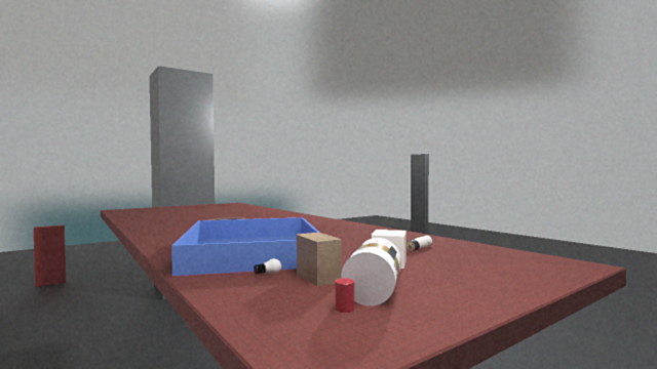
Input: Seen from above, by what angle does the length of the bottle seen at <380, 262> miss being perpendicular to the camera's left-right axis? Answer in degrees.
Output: 16
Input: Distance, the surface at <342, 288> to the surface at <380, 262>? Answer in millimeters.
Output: 51
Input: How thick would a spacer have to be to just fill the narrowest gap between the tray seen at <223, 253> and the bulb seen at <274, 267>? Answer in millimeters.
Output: 13
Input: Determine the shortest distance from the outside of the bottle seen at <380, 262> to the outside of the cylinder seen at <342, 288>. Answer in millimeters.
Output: 6
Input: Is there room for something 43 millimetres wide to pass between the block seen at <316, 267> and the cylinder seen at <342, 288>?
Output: yes
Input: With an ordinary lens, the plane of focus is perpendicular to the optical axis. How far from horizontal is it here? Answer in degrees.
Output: 88
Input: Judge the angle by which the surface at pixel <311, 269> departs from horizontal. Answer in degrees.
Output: 90
